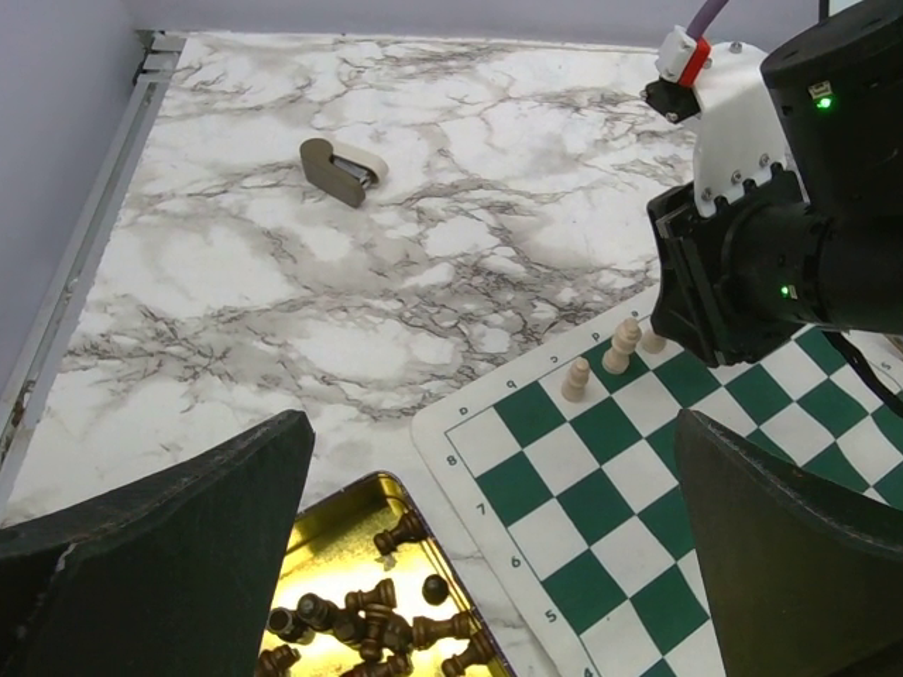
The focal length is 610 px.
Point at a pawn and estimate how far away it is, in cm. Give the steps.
Position in the image: (408, 532)
Endpoints: (375, 545), (421, 522)
Size in pixels = sqrt((421 - 375)^2 + (545 - 522)^2) = 51 px
Actual size ≈ 3.0 cm
Depth = focal length * actual size / size in pixels = 610 * 3.0 / 51 = 35.9 cm
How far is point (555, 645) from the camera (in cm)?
34.1
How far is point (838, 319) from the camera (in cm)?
25.4
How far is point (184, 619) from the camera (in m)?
0.09
